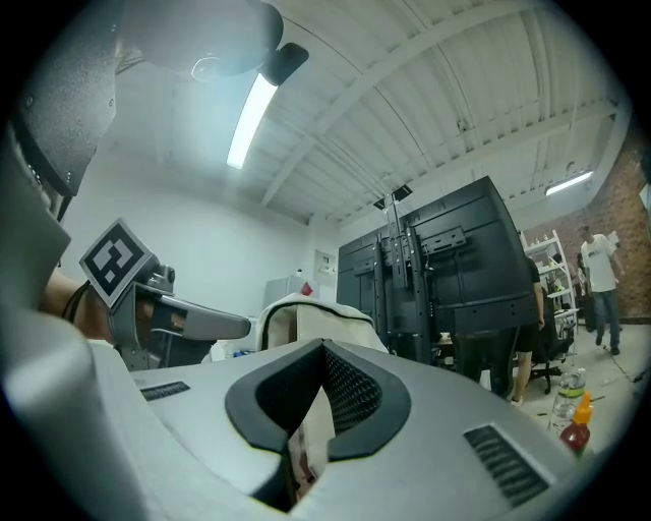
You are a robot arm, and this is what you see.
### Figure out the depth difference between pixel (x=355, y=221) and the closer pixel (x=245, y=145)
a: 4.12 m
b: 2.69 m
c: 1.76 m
c

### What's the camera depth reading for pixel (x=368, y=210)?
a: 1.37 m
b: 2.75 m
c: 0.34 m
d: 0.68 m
b

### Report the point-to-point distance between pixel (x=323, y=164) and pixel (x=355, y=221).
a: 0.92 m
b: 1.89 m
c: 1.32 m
c

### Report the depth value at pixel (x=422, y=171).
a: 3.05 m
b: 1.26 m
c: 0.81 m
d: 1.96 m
d

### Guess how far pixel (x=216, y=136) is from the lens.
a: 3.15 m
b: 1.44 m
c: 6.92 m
b

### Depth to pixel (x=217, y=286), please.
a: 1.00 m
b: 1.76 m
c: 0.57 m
b

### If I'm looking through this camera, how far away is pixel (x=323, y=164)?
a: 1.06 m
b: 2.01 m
b

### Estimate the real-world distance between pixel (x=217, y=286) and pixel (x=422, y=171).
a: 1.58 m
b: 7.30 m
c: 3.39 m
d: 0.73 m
c

